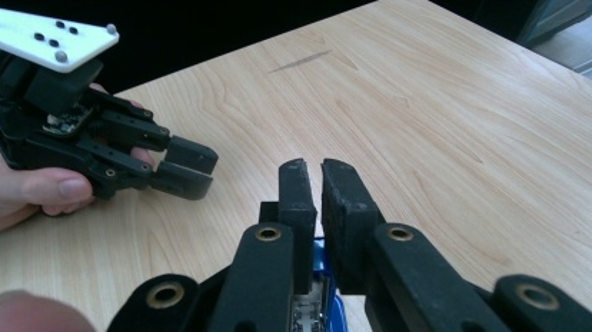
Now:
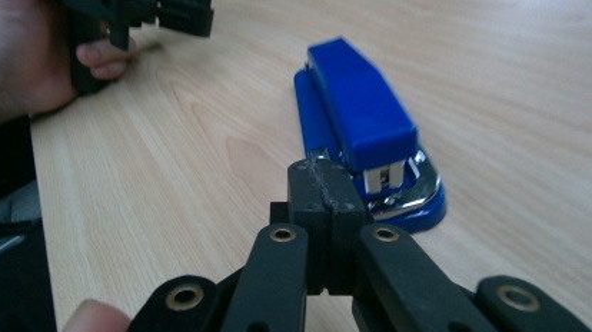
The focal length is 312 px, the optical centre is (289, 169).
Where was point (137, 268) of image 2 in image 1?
out of view
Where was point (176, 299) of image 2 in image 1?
on the gripper
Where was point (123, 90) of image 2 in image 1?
[97, 222]
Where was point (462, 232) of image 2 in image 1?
out of view
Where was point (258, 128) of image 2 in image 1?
out of view
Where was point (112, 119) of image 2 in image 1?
[77, 270]
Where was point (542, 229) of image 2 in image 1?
out of view
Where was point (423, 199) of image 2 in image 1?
out of view
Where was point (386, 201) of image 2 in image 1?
out of view
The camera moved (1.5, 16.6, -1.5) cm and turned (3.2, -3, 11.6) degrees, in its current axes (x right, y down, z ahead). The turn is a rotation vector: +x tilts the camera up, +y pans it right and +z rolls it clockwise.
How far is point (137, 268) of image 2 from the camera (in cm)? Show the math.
Match in image 1: out of view, so can't triangulate
Depth by eye ≈ 16.1 cm
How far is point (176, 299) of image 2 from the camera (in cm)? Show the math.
Match in image 1: it moves with the camera, so can't triangulate
Depth by eye ≈ 5.7 cm
